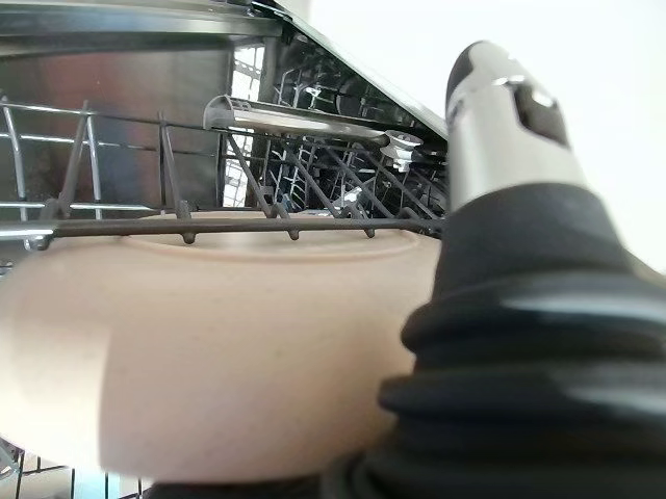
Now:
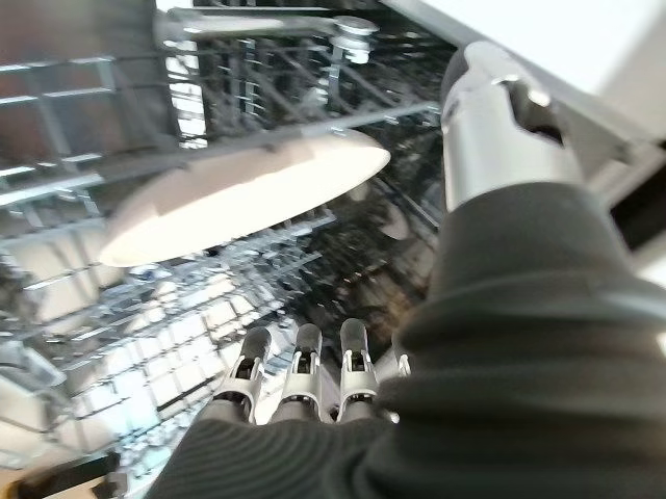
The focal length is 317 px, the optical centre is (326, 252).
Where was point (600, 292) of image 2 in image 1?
on the gripper
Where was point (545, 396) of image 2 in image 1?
on the gripper
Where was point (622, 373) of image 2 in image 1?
on the gripper
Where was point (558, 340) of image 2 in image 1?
on the gripper
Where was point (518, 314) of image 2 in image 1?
on the gripper
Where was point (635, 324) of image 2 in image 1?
on the gripper
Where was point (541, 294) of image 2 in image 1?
on the gripper
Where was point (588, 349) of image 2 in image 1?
on the gripper
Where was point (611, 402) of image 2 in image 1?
on the gripper
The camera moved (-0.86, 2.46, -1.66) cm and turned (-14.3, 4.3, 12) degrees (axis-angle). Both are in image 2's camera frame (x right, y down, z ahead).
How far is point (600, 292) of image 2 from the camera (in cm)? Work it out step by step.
In image 1: it moves with the camera, so can't triangulate
Estimated depth ≈ 4.4 cm
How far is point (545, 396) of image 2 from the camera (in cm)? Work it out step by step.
In image 1: it moves with the camera, so can't triangulate
Estimated depth ≈ 4.3 cm
